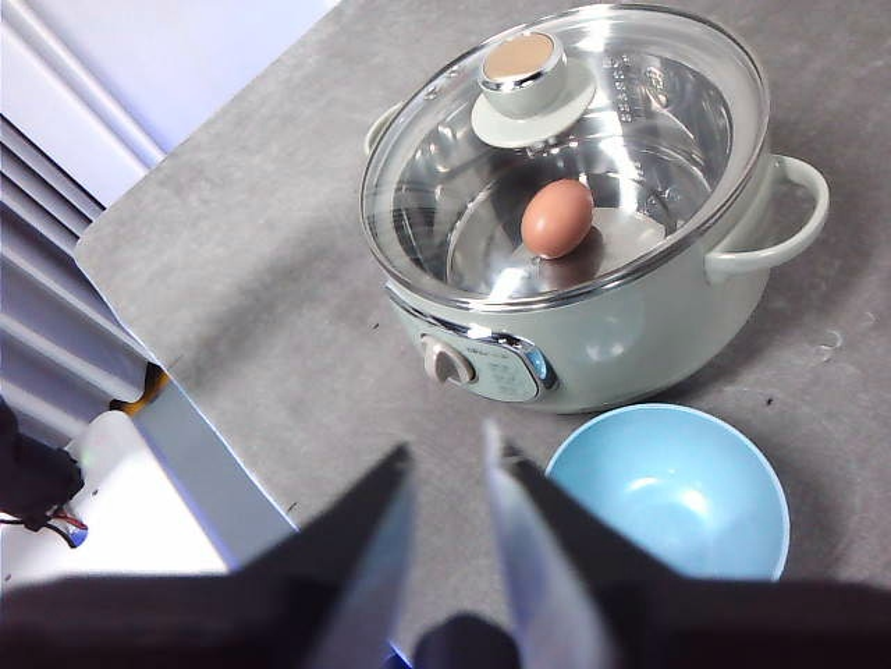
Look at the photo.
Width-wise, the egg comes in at 0.044 meters.
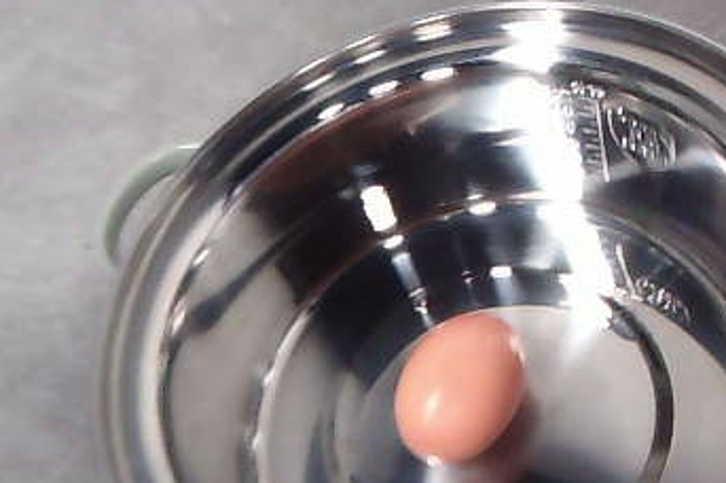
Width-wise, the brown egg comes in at 0.042 meters.
